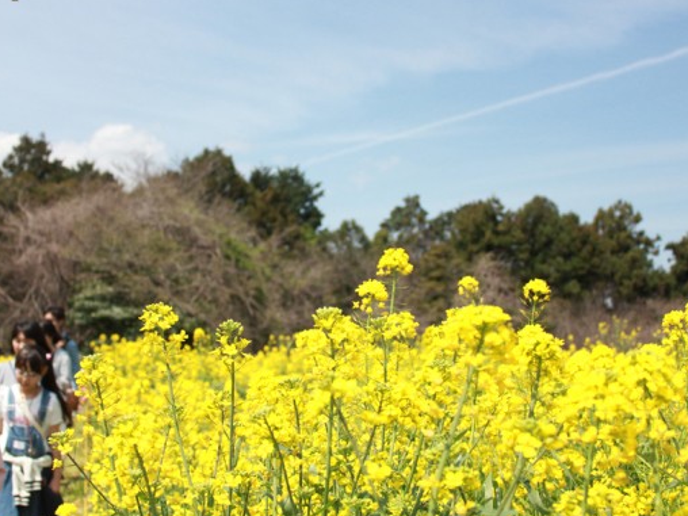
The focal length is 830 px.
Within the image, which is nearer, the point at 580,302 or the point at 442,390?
the point at 442,390

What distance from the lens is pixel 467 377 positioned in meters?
1.78

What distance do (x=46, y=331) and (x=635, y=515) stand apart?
5034mm

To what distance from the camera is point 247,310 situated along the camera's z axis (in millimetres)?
17796

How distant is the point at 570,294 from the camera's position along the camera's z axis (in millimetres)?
26271

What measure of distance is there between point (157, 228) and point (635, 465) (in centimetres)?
1557

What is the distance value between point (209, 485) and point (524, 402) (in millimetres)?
993

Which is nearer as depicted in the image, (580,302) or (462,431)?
(462,431)

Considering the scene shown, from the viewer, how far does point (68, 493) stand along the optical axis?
25.4 ft

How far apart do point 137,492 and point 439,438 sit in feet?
3.27

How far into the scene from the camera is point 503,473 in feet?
7.90

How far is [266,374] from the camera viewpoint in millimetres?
2890

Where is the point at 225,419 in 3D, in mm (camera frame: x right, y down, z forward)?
(-460, 626, 3218)

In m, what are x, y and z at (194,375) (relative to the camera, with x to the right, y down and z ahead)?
(-1.81, 1.43, 10.05)

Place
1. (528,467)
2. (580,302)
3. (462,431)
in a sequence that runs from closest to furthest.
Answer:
(528,467), (462,431), (580,302)

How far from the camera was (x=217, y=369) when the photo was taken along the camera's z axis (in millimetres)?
9591

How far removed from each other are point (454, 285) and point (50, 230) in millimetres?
10285

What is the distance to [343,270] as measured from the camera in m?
20.9

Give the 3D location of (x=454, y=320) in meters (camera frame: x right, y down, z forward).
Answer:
(0.25, 0.14, 1.90)

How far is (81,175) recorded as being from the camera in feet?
106

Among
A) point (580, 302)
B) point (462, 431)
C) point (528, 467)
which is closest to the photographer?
point (528, 467)

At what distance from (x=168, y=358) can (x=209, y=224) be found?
15561 millimetres

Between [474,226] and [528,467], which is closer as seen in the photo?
[528,467]
